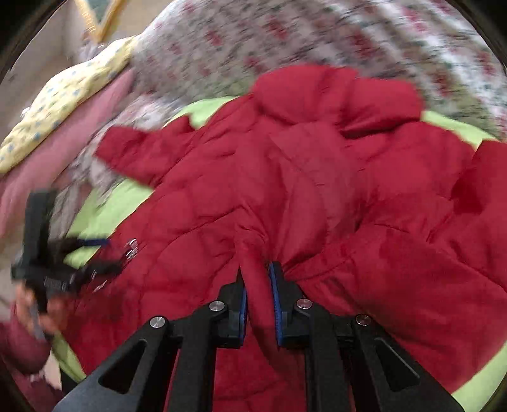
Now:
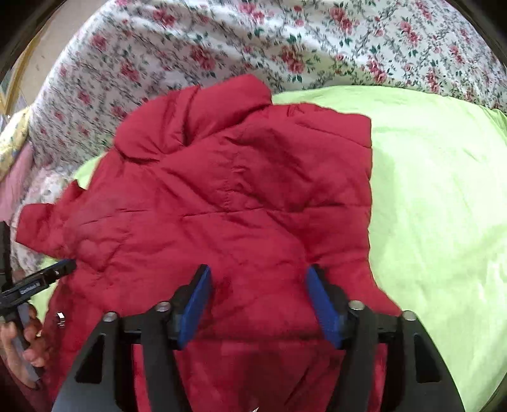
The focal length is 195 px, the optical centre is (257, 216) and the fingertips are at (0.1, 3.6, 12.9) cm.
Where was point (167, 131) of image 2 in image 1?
[322, 103]
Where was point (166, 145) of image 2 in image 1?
[319, 116]
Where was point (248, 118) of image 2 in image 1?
[404, 126]
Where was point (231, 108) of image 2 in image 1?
[393, 110]
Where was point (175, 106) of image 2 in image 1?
[331, 81]
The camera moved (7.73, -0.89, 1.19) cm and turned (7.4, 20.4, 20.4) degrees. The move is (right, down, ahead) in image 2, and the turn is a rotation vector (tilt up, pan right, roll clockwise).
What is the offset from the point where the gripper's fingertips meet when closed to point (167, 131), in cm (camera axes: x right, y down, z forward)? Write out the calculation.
Same point in image 1: (322, 103)
Lens distortion: too large to triangulate
Depth ~ 23.2 cm
Right of the camera ~ -12.5 cm
Down from the camera ~ -11.9 cm
Offset = (right, down, depth) - fingertips = (-12.5, -11.9, 23.2) - (0.1, 3.6, 12.9) = (-12.6, -15.5, 10.3) cm
Would closing now pinch that exact spot? no
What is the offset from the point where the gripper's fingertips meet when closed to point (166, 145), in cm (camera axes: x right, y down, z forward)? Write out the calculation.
Same point in image 1: (319, 116)
Lens distortion: too large to triangulate
Depth ~ 23.3 cm
Right of the camera ~ -12.4 cm
Down from the camera ~ -9.7 cm
Offset = (right, down, depth) - fingertips = (-12.4, -9.7, 23.3) - (0.1, 3.6, 12.9) = (-12.5, -13.3, 10.4) cm
Would closing now pinch that exact spot? no
